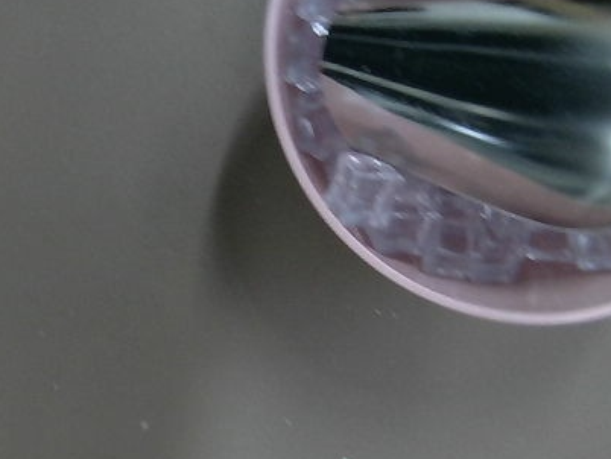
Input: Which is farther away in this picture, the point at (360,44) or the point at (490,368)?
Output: point at (490,368)
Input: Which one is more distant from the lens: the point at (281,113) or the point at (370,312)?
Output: point at (370,312)
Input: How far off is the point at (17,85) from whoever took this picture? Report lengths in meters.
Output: 0.335
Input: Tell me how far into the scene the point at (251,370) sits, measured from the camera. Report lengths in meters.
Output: 0.334
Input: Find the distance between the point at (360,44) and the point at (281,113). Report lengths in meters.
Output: 0.044
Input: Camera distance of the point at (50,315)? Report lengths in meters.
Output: 0.327
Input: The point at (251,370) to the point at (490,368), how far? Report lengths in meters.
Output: 0.117
